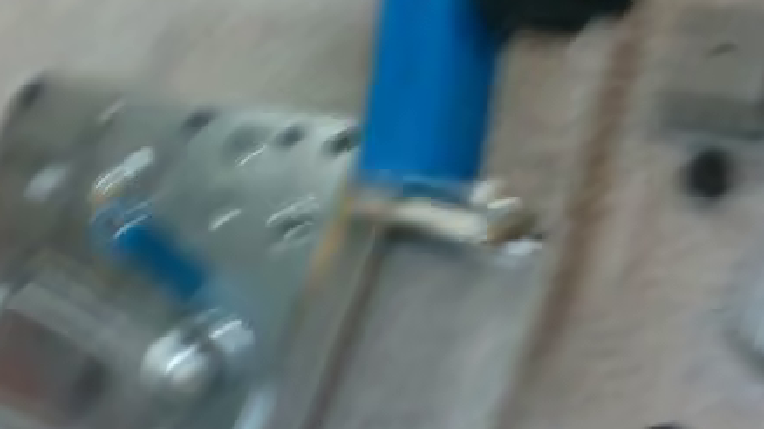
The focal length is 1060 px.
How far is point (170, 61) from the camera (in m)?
0.521
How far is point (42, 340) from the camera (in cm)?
40.9
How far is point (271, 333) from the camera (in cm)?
37.2
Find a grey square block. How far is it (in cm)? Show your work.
Pixel: (728, 49)
Opposite edges: (711, 131), (734, 7)
Size in pixels = √((734 − 711)² + (131 − 7)²) = 126 px
Real size ≈ 4.5 cm
Distance = focal length × real size ÷ size in pixels = 1060 × 4.5 ÷ 126 = 37.9 cm
